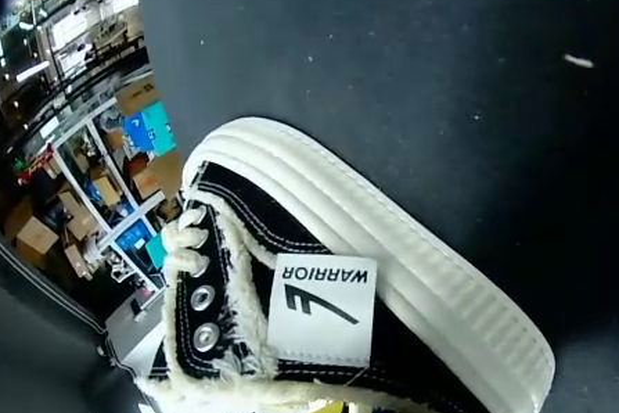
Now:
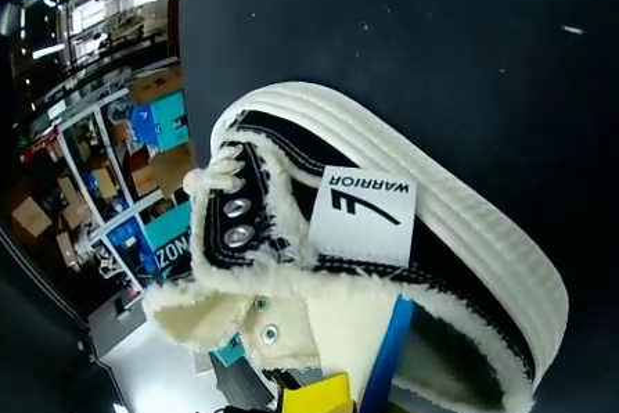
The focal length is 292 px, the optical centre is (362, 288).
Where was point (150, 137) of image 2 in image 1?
[145, 143]
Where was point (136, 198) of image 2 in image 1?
[140, 201]
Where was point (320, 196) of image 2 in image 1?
[274, 292]
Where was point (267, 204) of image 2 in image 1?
[229, 296]
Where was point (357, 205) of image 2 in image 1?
[312, 304]
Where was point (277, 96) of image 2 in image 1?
[235, 144]
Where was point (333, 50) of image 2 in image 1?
[282, 83]
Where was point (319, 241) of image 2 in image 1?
[278, 345]
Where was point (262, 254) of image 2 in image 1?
[226, 364]
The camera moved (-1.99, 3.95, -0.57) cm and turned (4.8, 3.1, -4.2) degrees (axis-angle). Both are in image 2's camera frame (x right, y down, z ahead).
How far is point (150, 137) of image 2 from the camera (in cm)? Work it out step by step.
In image 1: (145, 143)
Lens distortion: too large to triangulate
Estimated depth ≈ 105.4 cm
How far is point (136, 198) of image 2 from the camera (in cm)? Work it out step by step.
In image 1: (140, 201)
Lens distortion: too large to triangulate
Estimated depth ≈ 215.8 cm
